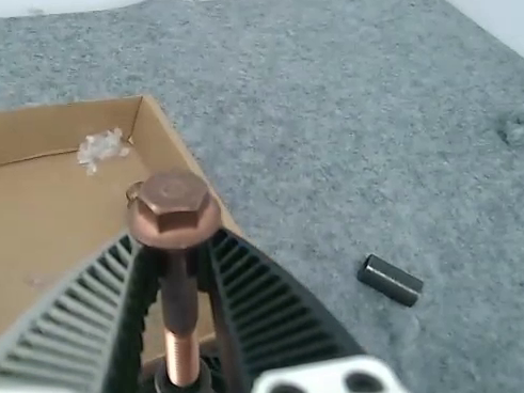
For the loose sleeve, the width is 0.02 metres.
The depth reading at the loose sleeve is 0.29 metres.
